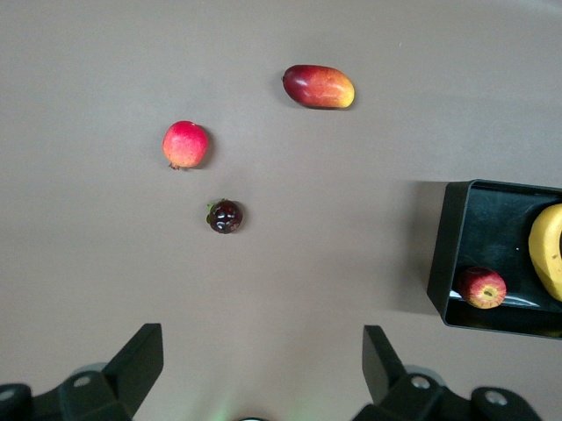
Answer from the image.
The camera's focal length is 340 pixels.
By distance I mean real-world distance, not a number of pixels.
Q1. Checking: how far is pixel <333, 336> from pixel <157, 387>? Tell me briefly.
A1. 38.6 cm or so.

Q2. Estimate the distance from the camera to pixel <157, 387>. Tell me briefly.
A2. 71.2 cm from the camera.

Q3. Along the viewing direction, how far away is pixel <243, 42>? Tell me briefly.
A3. Maybe 59.5 cm.

